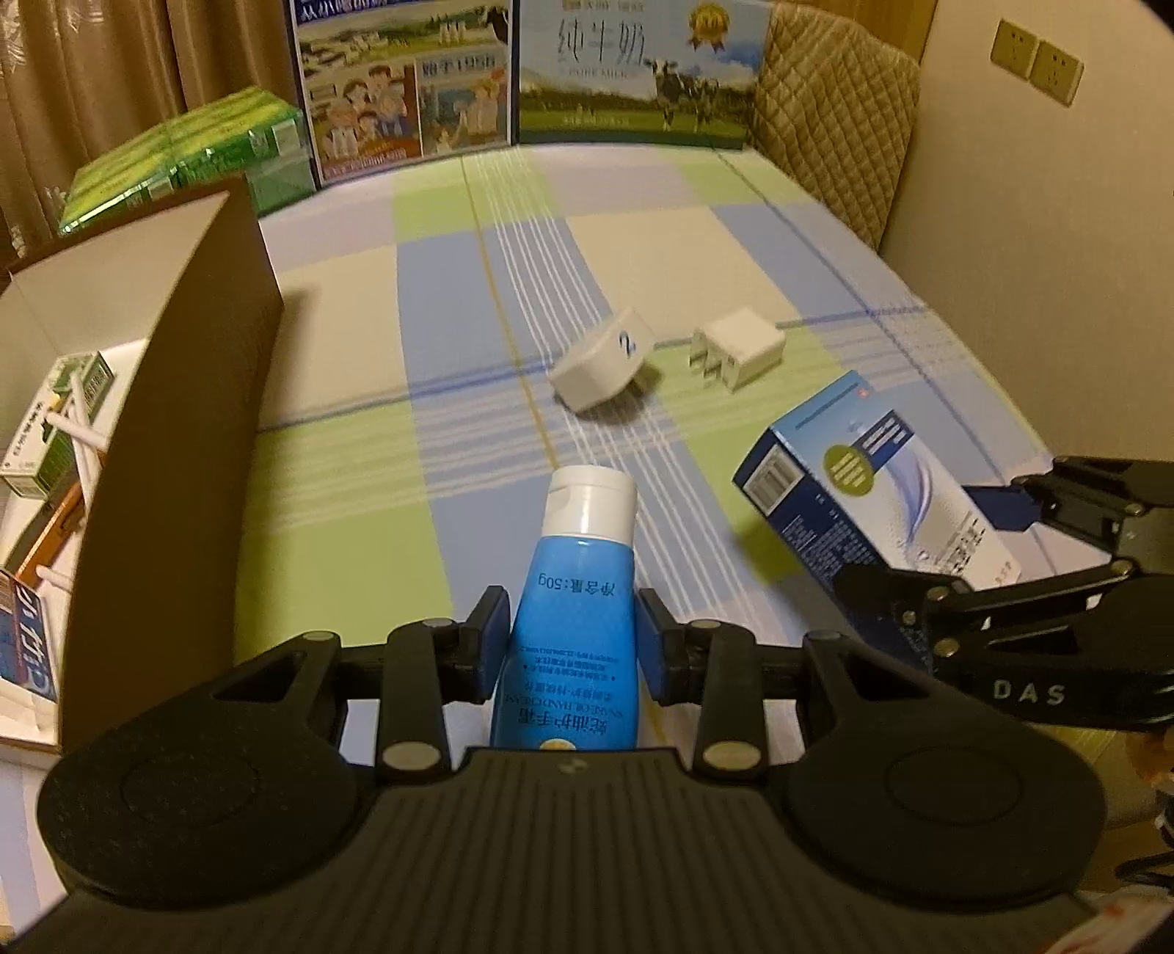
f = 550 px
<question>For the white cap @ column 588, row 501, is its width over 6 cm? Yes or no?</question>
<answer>no</answer>
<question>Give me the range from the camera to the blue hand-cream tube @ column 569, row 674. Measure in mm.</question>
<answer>128 mm</answer>
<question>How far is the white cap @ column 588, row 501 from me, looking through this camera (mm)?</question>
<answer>154 mm</answer>
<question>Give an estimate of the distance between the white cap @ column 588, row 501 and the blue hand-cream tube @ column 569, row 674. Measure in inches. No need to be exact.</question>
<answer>2 in</answer>
